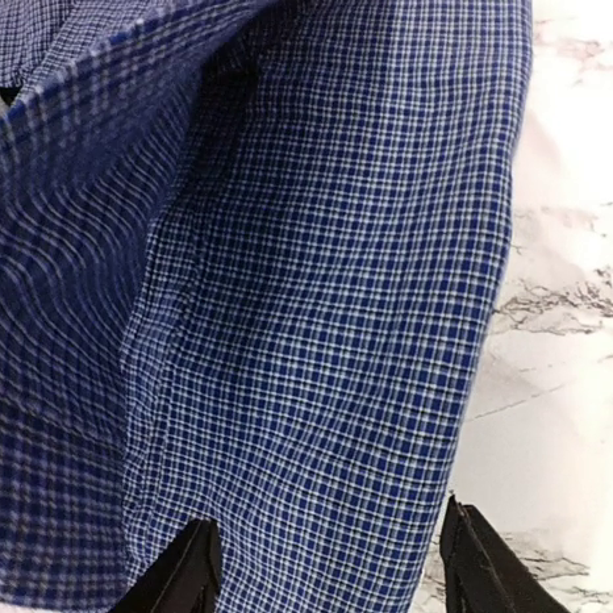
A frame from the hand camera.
(1) What tool-frame translation puts the tip on the plaid cloth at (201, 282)? Answer in a sentence.
Solution: The fingertips will meet the plaid cloth after a gripper-frame move of 5.6 cm to the left, 0.6 cm up and 14.0 cm forward.
